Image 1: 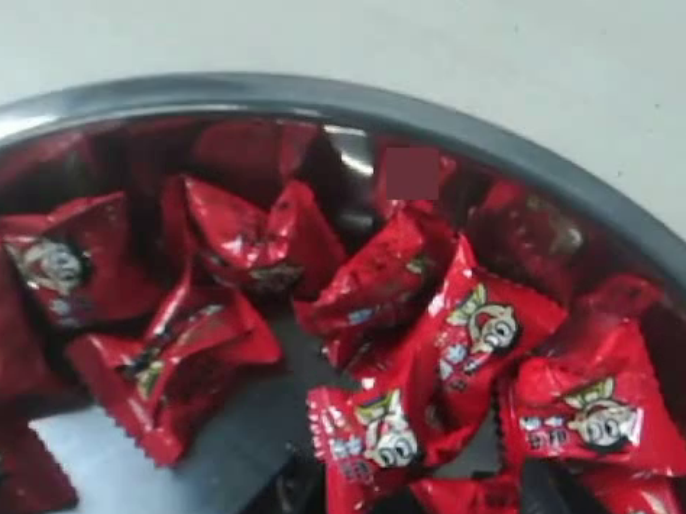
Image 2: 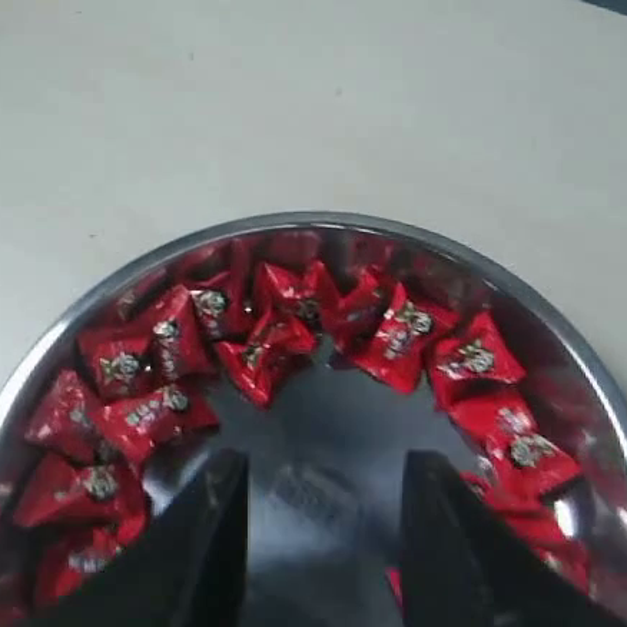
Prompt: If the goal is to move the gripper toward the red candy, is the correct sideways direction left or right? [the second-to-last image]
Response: left

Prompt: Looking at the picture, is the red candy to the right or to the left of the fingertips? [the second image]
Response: right

